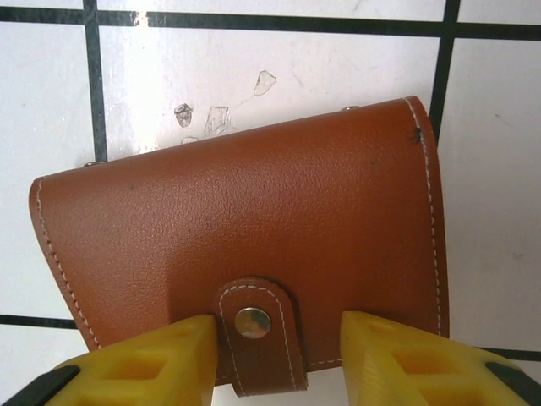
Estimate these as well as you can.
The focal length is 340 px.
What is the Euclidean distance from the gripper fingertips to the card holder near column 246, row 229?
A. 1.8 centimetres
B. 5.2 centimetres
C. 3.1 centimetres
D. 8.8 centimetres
C
